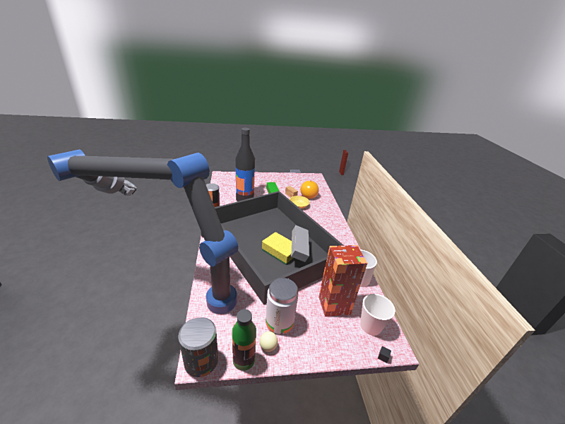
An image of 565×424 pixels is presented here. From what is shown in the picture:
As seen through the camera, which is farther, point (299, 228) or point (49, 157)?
point (299, 228)

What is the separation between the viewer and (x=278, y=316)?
0.68m

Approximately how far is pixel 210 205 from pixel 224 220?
1.425ft

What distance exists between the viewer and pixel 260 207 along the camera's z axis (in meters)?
1.14

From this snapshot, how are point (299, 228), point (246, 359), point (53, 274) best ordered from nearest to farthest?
1. point (246, 359)
2. point (299, 228)
3. point (53, 274)

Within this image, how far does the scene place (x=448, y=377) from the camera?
0.88 meters

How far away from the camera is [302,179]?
1.43 m

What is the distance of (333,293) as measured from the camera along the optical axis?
0.72 m

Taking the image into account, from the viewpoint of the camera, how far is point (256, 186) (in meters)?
1.34

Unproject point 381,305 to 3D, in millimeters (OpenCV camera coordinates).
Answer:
(254, 242, 751)

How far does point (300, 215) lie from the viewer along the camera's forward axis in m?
1.06

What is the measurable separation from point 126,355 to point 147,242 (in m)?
0.97

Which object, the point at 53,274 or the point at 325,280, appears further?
the point at 53,274

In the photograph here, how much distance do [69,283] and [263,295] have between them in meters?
1.83

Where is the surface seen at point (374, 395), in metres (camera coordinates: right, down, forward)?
(0.432, 0.859, 1.363)

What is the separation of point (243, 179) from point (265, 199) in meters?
0.12

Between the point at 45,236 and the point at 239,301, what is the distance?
233.7cm

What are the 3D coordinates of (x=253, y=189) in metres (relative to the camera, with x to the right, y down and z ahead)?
(-0.120, -0.091, 1.192)

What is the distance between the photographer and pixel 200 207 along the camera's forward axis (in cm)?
63.1

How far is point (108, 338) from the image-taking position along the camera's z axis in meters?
1.66

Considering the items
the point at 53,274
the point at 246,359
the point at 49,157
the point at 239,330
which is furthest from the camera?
the point at 53,274

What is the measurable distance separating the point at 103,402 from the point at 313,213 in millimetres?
1350
